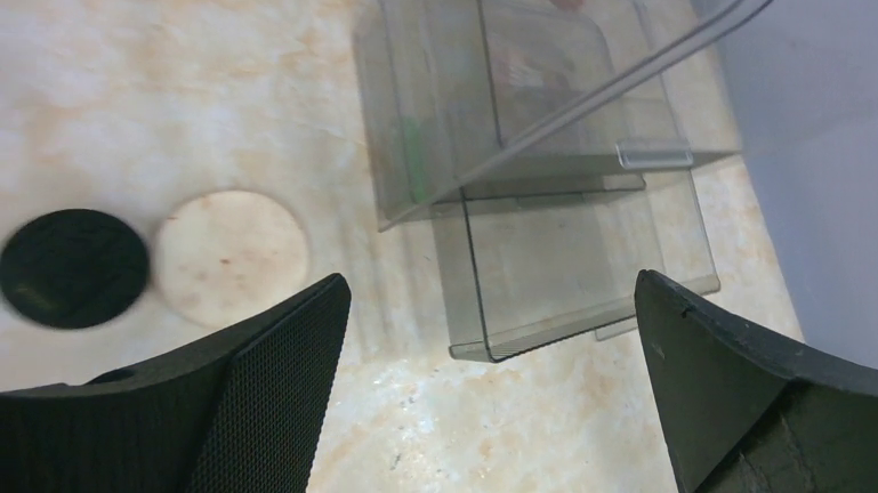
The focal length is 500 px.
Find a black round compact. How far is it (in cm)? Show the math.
Pixel: (75, 253)
Endpoints: (74, 209), (74, 328)
Size in the image = 328 - 209 = 119 px
True size ≈ 6.0 cm
Depth = focal length · true size / size in the image = 500 · 6.0 / 119 = 25.2 cm
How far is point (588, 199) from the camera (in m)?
0.500
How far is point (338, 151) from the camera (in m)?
0.368
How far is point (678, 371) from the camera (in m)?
0.114
